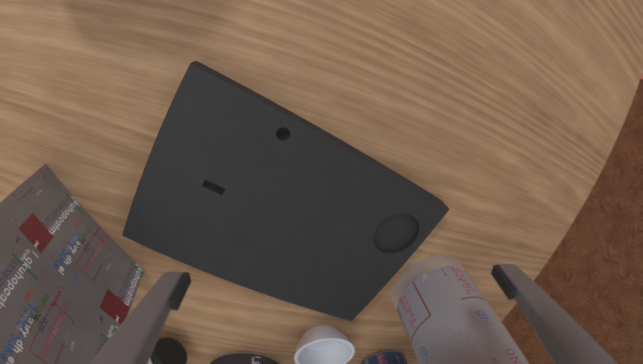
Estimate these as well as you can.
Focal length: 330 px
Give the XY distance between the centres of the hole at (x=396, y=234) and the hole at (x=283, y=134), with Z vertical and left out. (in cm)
10 cm.
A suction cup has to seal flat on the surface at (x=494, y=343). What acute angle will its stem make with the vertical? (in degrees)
90°.
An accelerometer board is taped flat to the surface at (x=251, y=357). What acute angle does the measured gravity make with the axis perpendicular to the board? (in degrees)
89°.
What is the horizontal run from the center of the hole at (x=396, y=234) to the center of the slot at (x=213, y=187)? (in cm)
12 cm.
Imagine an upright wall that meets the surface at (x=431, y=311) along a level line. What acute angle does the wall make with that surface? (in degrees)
0°.
